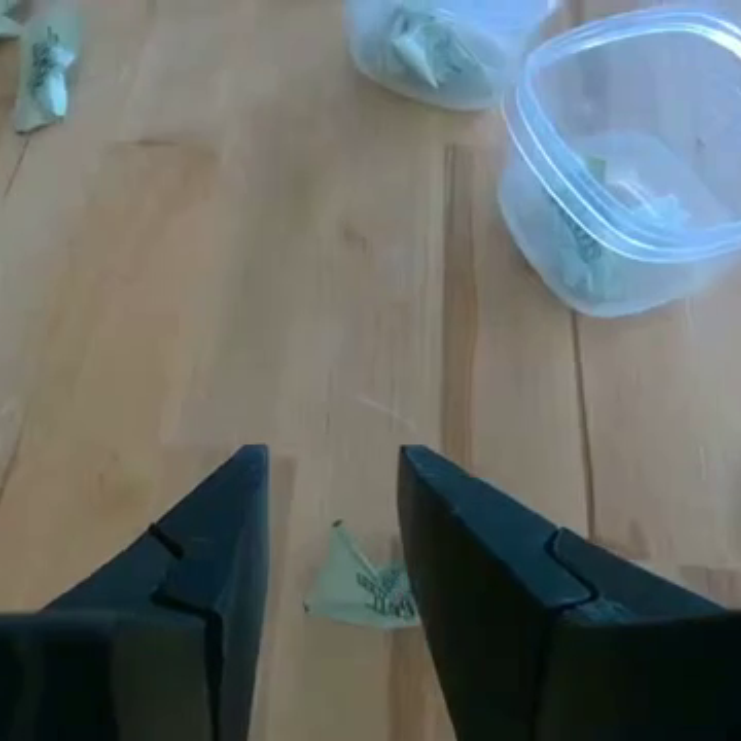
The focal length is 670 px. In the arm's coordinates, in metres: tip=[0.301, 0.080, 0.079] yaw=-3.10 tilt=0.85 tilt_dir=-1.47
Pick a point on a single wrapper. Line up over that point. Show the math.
Single wrapper: pixel (363, 593)
Spot straight below the gripper: (343, 585)
Gap right in the image ≈ 0.006 m
Gap up in the image ≈ -0.003 m
Image right, in the arm's axes = (cos(yaw), sin(yaw)) = (cos(-3.10), sin(-3.10)) = (-0.999, -0.042)
Image up, in the arm's axes = (-sin(yaw), cos(yaw)) = (0.042, -0.999)
Move = gap right · image right + gap up · image up = 0.006 · (-0.999, -0.042) + (-0.003) · (0.042, -0.999) = (-0.006, 0.003) m
New position = tip + move = (0.301, 0.080) + (-0.006, 0.003) = (0.295, 0.083) m
Length of the move = √((-0.006)² + 0.003²) = 0.007 m
Already lined up (within 0.02 m)? 0.007 < 0.02, so yes
